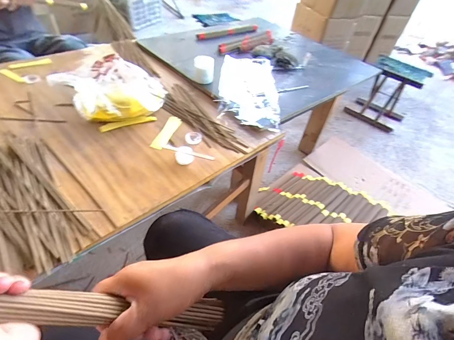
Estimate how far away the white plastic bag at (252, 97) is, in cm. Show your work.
Edges: (249, 58), (249, 125)
Actual span ≈ 21.2 cm
Apparent span = 125 - 58 = 67 px
Focal length ≈ 250 px
Depth = focal length × actual span / apparent span = 250 × 21.2 / 67 = 79.1 cm
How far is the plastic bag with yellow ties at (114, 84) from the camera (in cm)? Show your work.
Edges: (46, 77), (167, 92)
Actual span ≈ 33.1 cm
Apparent span = √((167 - 46)² + (92 - 77)²) = 122 px
Depth = focal length × actual span / apparent span = 250 × 33.1 / 122 = 67.8 cm
